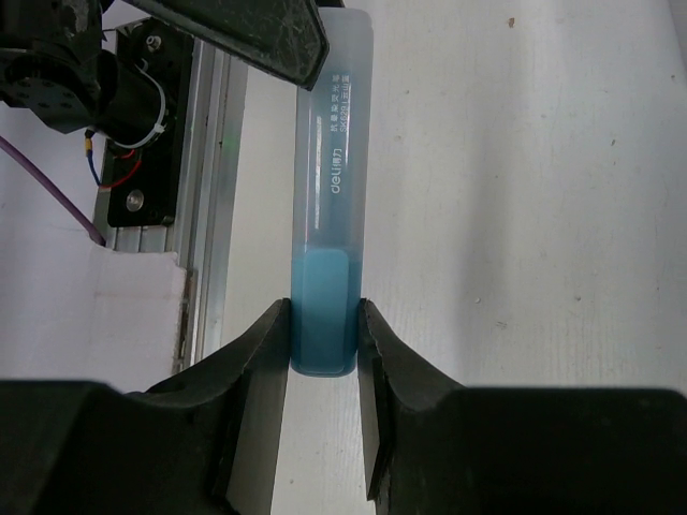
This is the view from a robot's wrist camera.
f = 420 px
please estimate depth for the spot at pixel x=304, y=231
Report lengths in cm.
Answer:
13.5 cm.
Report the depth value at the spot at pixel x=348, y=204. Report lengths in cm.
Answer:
13.3 cm.
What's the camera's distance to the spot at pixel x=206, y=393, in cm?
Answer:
7.0 cm.
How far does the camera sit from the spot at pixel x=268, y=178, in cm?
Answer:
33.0 cm.
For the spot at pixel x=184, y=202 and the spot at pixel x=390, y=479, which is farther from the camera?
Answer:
The spot at pixel x=184, y=202.
